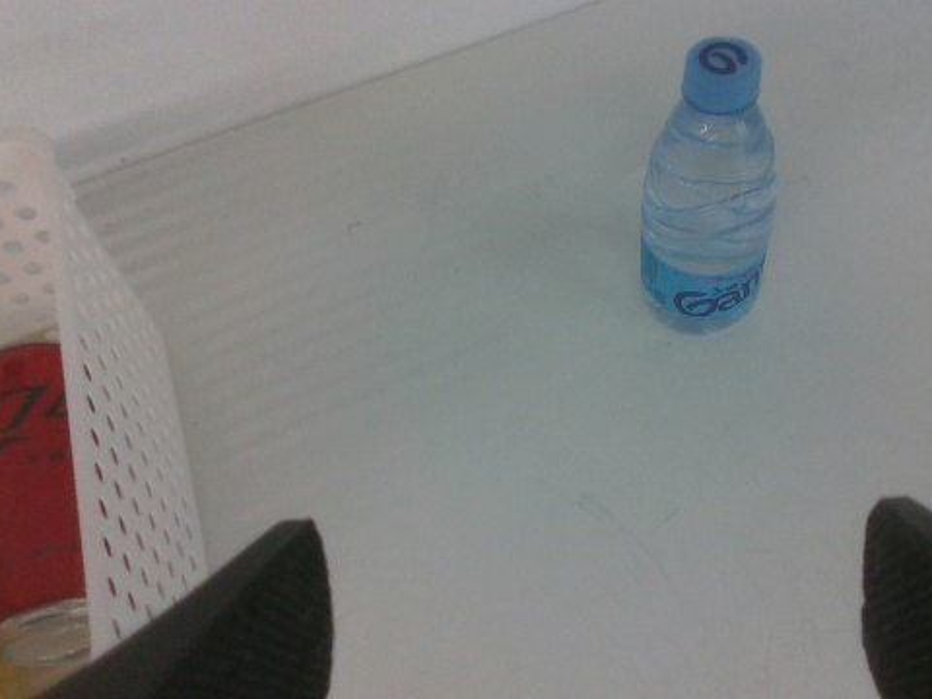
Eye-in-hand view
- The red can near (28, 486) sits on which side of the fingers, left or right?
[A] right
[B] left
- B
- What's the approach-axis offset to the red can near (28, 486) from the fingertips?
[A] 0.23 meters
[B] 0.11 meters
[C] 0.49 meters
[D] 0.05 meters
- A
